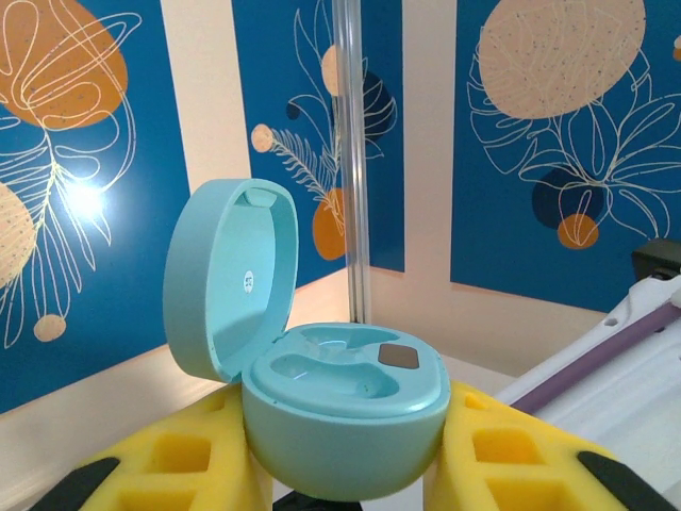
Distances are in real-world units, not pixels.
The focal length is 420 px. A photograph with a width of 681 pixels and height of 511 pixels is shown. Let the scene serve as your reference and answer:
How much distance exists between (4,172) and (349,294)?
2.342 ft

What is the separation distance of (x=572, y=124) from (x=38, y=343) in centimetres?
83.9

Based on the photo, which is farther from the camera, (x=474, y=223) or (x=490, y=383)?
(x=474, y=223)

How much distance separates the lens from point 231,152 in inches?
28.27

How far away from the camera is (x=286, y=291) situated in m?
0.116

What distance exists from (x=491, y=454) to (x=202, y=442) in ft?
0.161

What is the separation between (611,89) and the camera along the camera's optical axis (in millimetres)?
622

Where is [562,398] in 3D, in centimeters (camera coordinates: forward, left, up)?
(16.6, -8.8, -5.8)

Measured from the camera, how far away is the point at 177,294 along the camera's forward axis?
0.069 meters

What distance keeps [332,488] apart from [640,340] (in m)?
0.164

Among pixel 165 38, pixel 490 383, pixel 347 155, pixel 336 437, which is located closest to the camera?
pixel 336 437

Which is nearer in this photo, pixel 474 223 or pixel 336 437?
pixel 336 437

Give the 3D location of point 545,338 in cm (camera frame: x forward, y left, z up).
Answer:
(77.4, -37.9, -15.8)

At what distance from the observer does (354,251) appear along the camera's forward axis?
3.265ft

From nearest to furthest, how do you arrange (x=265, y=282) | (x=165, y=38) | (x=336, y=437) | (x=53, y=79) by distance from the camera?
(x=336, y=437), (x=265, y=282), (x=53, y=79), (x=165, y=38)

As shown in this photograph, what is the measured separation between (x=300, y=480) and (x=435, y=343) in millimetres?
913

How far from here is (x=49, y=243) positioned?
531 millimetres

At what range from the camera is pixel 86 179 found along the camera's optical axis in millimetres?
554

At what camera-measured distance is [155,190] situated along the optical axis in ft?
2.056

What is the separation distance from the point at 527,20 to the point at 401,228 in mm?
443

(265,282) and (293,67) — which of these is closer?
(265,282)

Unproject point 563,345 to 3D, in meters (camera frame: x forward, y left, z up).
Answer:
(0.755, -0.404, -0.168)

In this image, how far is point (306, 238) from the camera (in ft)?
2.927
